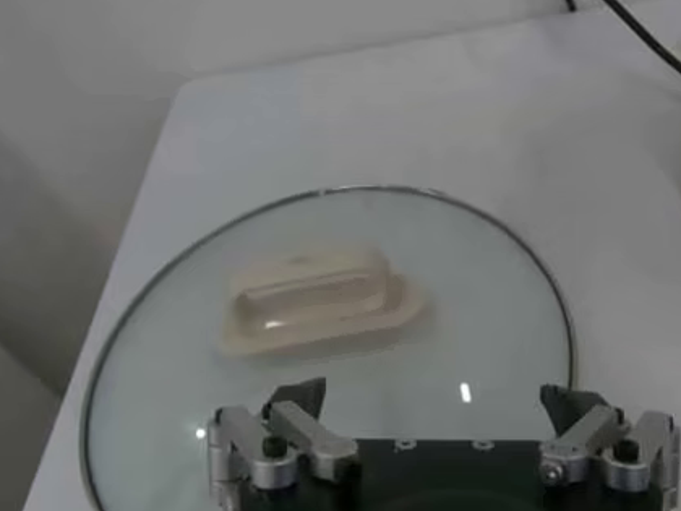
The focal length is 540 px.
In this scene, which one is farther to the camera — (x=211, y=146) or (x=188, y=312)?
(x=211, y=146)

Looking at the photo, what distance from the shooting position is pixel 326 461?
0.142 metres

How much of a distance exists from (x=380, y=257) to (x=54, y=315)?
65.2 centimetres

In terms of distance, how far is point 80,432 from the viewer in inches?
11.78

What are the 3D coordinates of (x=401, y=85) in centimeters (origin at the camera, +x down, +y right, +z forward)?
(-16.3, 5.9, 51.5)

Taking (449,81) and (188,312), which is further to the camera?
(449,81)

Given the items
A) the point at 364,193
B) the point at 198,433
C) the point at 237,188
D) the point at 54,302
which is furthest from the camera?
the point at 54,302

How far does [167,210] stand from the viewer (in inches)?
17.45

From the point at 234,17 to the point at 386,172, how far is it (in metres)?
0.263

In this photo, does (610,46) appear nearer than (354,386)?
No

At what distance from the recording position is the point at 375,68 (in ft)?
1.796

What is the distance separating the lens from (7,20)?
546 millimetres

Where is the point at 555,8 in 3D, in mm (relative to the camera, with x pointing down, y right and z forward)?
(-271, 237, 569)

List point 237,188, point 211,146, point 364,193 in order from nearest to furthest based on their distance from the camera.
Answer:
point 364,193 → point 237,188 → point 211,146

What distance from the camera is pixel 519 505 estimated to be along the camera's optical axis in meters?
0.126

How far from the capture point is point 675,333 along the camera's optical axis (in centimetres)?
26.4

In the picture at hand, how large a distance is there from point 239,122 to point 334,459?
1.410ft

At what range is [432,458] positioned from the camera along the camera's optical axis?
0.149 meters

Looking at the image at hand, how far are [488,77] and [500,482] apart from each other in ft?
1.450

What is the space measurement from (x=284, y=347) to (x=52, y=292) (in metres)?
0.581

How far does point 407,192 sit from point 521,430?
0.652ft

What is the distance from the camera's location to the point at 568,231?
335 mm

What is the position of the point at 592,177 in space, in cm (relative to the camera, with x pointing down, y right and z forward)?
(-5.6, 18.2, 36.9)
